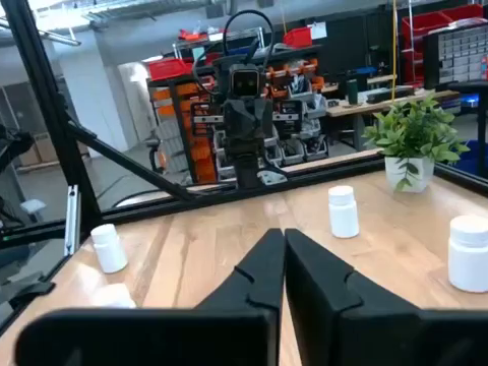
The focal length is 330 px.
Operator: If a photographer sorted just the cap at pixel (472, 228) and the bottle at pixel (343, 208) into near and far layers, would the cap at pixel (472, 228) go in the background or the foreground? Return JSON.
Robot: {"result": "the foreground"}
Operator: Suppose the cap at pixel (472, 228) got nudged directly toward the bottle at pixel (343, 208). Would it move to the left or right in the image? Return JSON.
Robot: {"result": "left"}
Operator: Pushing the cap at pixel (472, 228) away from the bottle at pixel (343, 208): right or left, camera view? Return JSON.
Robot: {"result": "right"}
